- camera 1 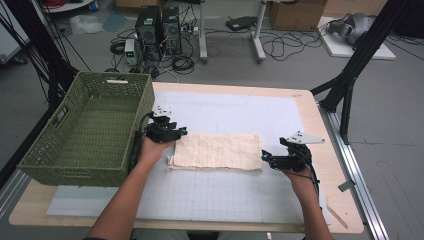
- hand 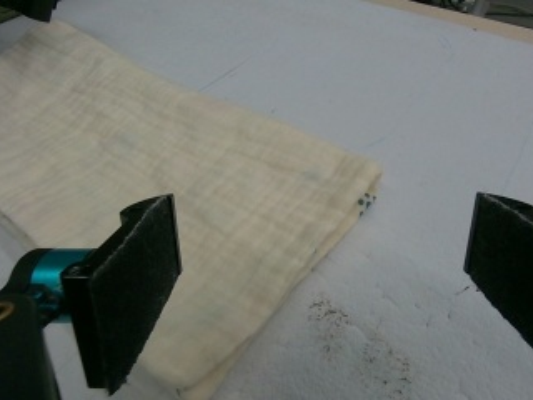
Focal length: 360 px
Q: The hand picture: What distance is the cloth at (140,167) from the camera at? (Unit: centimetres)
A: 21.9
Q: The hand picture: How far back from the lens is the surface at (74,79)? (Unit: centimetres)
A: 28.7
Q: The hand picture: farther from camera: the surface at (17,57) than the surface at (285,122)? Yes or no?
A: Yes.
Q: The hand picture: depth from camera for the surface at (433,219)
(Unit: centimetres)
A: 18.0
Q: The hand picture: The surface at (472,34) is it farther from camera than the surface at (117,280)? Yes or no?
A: Yes.
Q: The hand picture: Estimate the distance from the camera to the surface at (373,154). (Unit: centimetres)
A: 21.2
